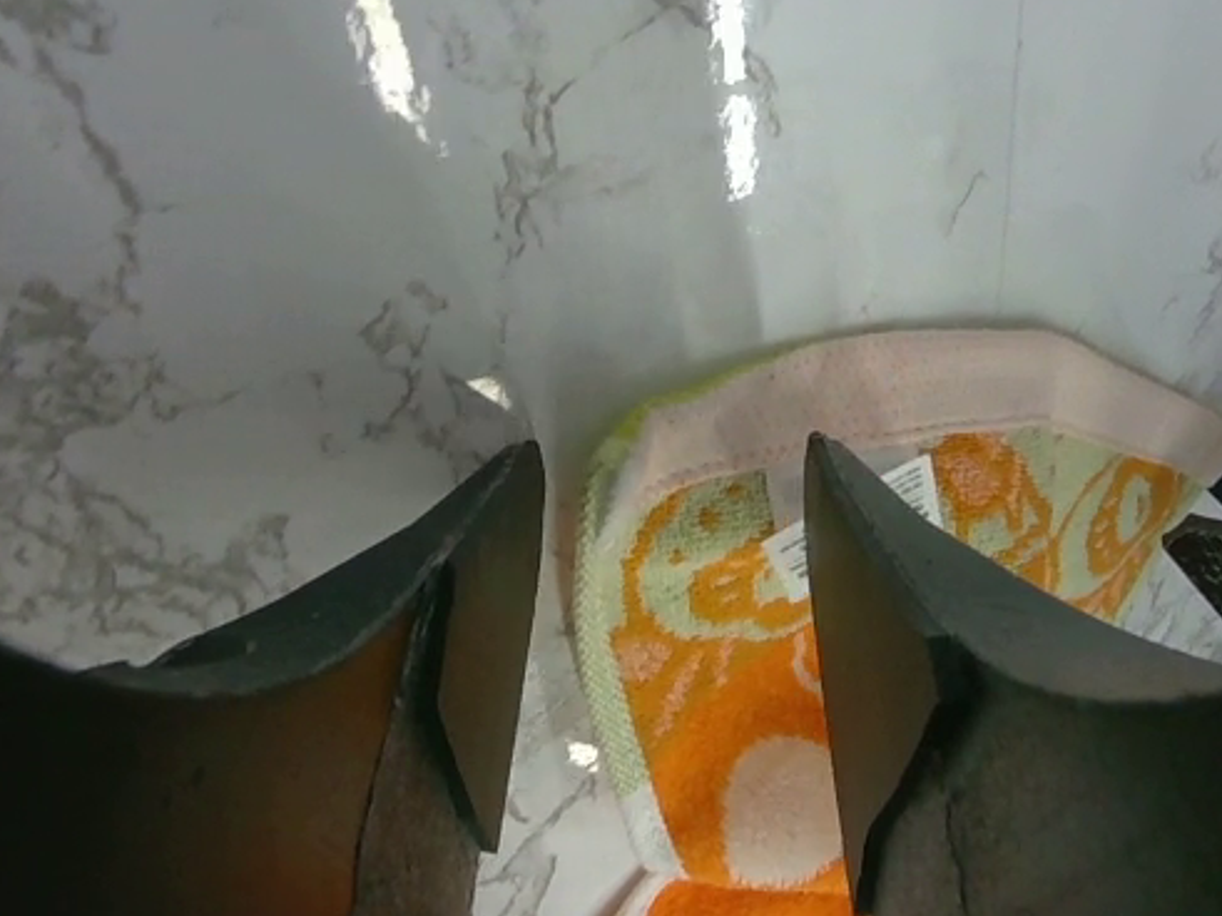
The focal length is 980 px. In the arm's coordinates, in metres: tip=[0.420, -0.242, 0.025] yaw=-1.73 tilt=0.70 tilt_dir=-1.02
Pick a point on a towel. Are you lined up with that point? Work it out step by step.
Towel: pixel (1049, 456)
Spot straight below the gripper: (626, 423)
Offset right in the image ≈ 0.116 m
Offset up in the image ≈ -0.045 m
Image right, in the arm's axes = (cos(yaw), sin(yaw)) = (cos(-1.73), sin(-1.73)) = (-0.159, -0.987)
Image up, in the arm's axes = (-sin(yaw), cos(yaw)) = (0.987, -0.159)
Move = offset right × image right + offset up × image up = 0.116 × (-0.159, -0.987) + (-0.045) × (0.987, -0.159) = (-0.063, -0.107) m
Target = tip + move = (0.420, -0.242) + (-0.063, -0.107) = (0.357, -0.349) m
Length of the move = √((-0.063)² + (-0.107)²) = 0.124 m
Lined up (within 0.02 m)? 0.124 ≥ 0.02, so no
